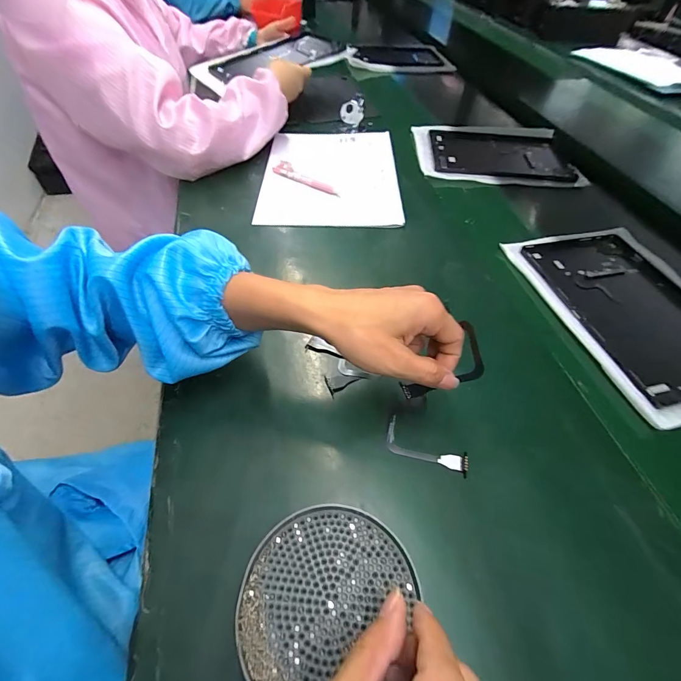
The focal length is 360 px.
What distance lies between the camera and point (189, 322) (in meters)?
0.260

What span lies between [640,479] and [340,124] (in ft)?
2.492

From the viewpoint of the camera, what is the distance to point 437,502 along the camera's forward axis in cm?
27.6

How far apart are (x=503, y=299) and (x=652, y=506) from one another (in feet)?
0.748

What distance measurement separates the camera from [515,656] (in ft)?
0.728

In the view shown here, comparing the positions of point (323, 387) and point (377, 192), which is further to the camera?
point (377, 192)

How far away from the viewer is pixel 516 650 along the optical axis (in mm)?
224

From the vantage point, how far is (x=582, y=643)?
225mm

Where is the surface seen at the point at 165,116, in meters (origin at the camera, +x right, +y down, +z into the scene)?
(-0.251, -0.322, 0.513)

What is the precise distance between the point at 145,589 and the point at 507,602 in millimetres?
242

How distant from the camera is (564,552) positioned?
259 millimetres

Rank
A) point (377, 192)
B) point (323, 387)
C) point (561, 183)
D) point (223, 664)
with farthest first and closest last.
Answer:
point (561, 183)
point (377, 192)
point (323, 387)
point (223, 664)

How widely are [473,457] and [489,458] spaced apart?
1.4 centimetres

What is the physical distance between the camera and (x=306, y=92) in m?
0.838

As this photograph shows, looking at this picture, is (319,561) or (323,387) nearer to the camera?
(319,561)

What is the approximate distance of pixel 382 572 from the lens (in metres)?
0.240

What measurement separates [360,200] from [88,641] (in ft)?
1.933

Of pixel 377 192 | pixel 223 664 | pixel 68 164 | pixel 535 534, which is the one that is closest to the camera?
pixel 223 664

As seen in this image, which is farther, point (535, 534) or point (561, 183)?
point (561, 183)

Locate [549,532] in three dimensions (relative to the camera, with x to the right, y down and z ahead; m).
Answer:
(0.157, 0.144, 0.268)

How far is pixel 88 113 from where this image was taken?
0.555m

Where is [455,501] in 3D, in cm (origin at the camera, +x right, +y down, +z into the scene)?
(9.0, 12.5, 27.7)

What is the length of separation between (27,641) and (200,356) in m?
0.204
